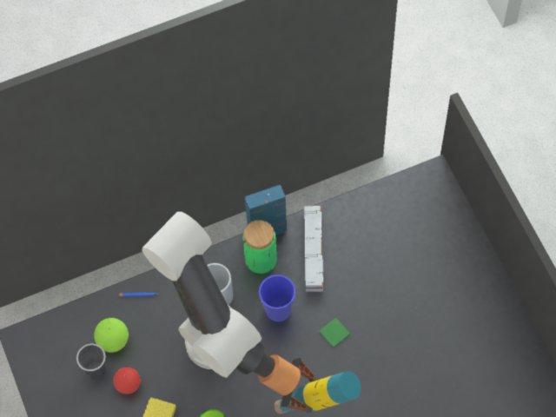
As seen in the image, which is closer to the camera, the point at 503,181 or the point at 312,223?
the point at 503,181

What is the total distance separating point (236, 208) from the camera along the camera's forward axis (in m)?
4.125

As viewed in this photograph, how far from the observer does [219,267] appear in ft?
10.936

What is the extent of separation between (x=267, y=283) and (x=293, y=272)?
132 mm

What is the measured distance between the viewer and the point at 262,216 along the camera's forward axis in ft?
10.978

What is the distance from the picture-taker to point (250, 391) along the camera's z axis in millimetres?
3297

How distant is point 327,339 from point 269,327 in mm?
137

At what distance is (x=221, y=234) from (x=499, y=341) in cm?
107.6

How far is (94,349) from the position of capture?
129.23 inches

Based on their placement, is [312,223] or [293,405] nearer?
[293,405]

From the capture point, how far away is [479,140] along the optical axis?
325.3 centimetres

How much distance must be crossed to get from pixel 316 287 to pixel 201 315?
52.2 cm

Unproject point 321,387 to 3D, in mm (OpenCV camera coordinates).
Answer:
(92, 373, 3001)

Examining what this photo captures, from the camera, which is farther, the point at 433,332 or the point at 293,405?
the point at 433,332

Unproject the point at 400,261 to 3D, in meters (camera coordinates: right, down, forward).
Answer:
(0.293, 0.125, 3.428)

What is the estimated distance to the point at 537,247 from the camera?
10.290 ft

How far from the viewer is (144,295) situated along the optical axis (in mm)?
3400
